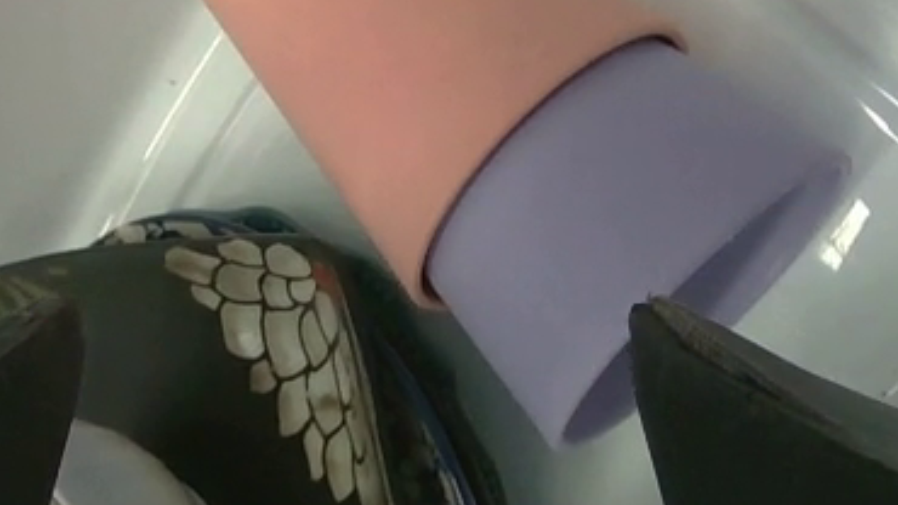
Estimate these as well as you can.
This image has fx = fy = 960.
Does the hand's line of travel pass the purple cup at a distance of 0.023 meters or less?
Nope
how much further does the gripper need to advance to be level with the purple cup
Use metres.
0.032 meters
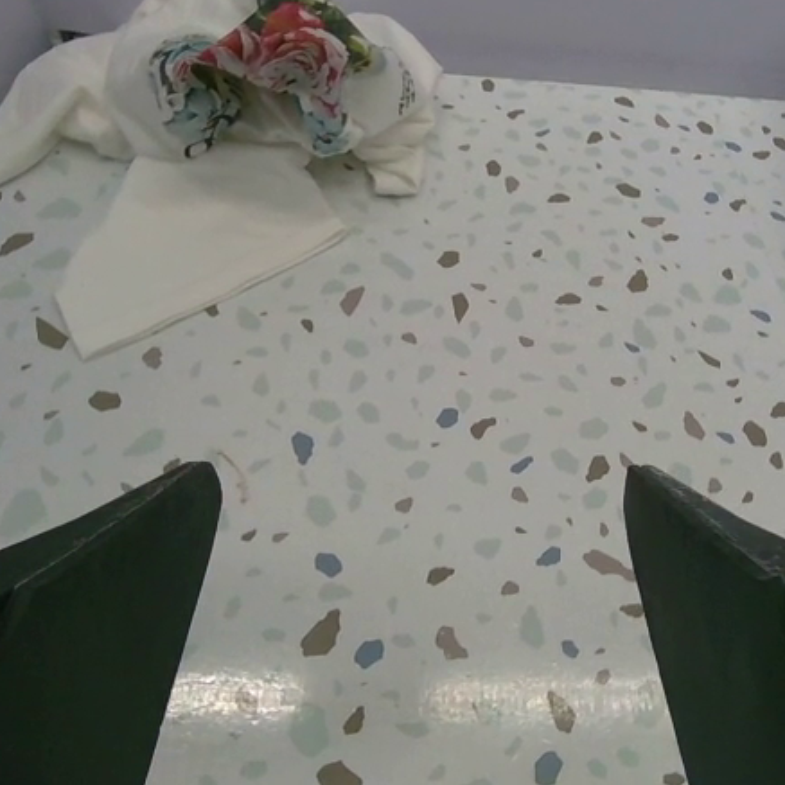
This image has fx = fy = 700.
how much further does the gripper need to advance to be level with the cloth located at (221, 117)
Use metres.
0.376 meters
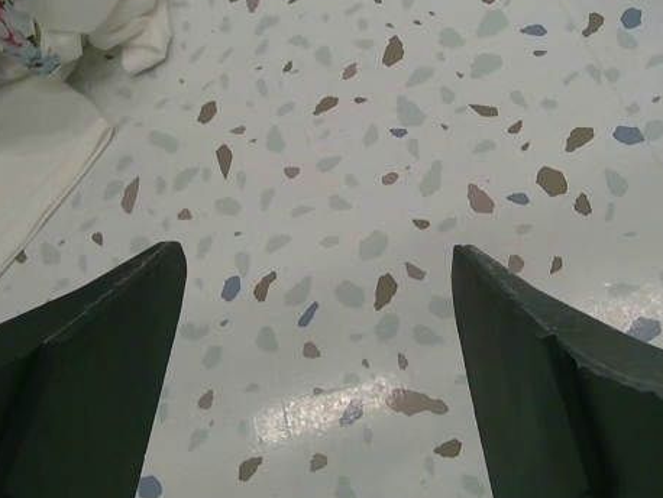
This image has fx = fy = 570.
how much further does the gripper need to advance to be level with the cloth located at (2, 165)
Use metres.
0.207 meters
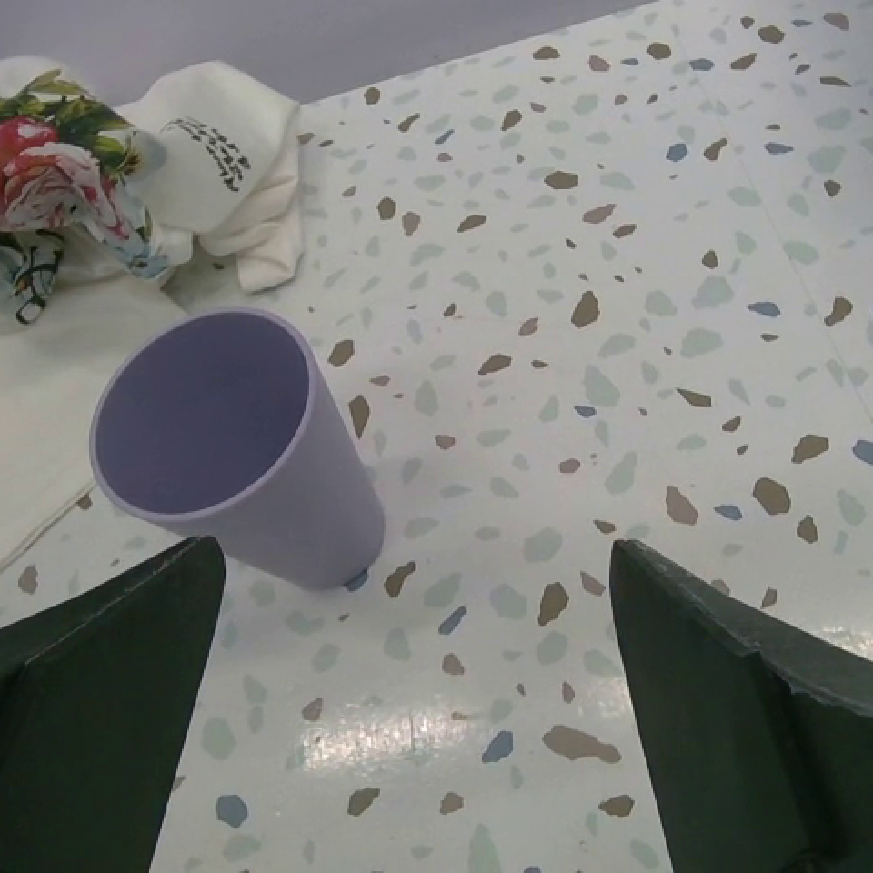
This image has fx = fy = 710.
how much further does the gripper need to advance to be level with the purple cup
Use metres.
0.128 meters
